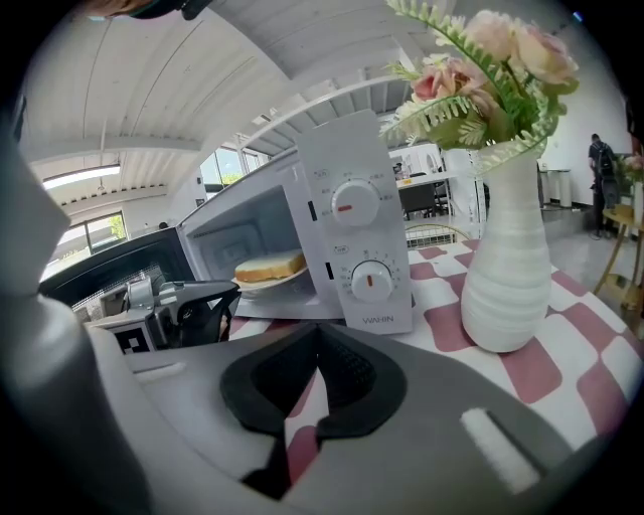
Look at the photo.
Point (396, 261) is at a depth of 13.5cm.
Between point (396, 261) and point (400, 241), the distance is 1.9cm.
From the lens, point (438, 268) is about 28.7cm away.
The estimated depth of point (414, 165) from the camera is 340.8cm.
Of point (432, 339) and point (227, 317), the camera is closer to point (432, 339).
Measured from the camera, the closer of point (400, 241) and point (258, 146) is point (400, 241).
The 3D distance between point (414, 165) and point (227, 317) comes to 476.3cm.
